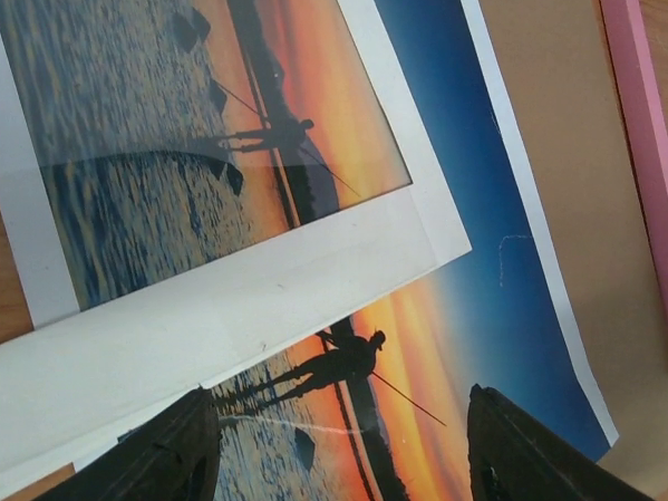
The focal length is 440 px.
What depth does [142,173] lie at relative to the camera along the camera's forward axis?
0.626ft

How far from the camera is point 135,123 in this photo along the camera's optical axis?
19.3 cm

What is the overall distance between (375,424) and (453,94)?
208 millimetres

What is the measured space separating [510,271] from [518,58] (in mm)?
162

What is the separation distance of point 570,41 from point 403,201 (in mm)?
236

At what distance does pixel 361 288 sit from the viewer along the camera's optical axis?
22.8 centimetres

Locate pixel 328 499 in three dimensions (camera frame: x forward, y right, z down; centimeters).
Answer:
(20.4, -0.3, 11.8)

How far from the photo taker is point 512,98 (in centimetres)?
31.0

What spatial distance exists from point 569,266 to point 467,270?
0.098 m

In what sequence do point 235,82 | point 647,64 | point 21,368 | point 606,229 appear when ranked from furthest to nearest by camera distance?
point 647,64
point 606,229
point 235,82
point 21,368

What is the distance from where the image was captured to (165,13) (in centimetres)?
20.8

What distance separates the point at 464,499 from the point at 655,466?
0.189 metres

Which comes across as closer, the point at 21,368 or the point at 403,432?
the point at 21,368

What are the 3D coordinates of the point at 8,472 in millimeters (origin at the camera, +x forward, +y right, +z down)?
(154, -116, 79)

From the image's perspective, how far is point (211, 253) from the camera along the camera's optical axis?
7.83 inches

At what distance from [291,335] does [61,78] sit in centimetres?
14.9

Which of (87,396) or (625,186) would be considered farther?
(625,186)

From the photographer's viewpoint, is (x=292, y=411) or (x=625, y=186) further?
(x=625, y=186)

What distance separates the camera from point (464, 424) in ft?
0.797

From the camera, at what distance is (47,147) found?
0.578 feet

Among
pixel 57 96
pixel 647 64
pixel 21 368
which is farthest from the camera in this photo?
pixel 647 64

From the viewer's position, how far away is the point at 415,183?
0.840 feet

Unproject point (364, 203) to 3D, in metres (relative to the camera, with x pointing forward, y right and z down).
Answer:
(0.238, 0.016, -0.025)
